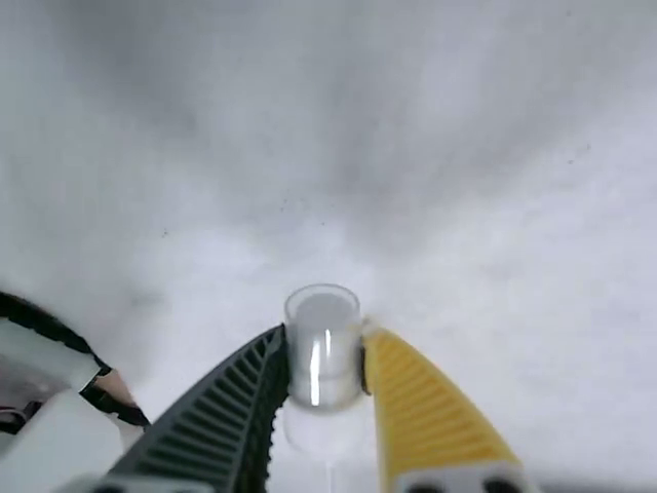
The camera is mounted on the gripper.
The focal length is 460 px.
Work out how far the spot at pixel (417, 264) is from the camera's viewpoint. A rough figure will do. Close to 6 in.
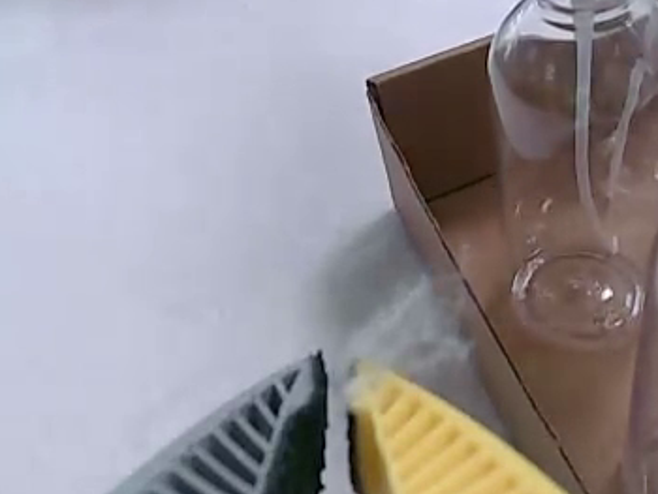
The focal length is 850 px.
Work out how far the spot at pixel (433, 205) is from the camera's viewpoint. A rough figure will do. Close to 10 in.
